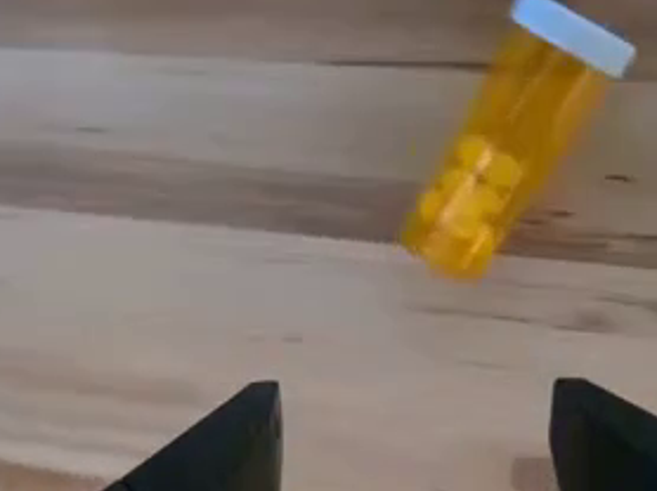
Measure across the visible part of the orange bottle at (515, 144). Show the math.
True size ≈ 6.5 cm
Edge pixels: (449, 278), (580, 16)
Size in the image = √((580 - 449)² + (278 - 16)²) = 293 px
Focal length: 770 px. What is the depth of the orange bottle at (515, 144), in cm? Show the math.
Distance from the camera = focal length · true size / size in the image = 770 · 6.5 / 293 = 17.1 cm
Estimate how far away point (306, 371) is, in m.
0.217
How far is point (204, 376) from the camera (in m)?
0.225
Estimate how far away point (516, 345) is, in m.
0.201
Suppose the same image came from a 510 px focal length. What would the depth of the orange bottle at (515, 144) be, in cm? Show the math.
Distance from the camera = focal length · true size / size in the image = 510 · 6.5 / 293 = 11.3 cm
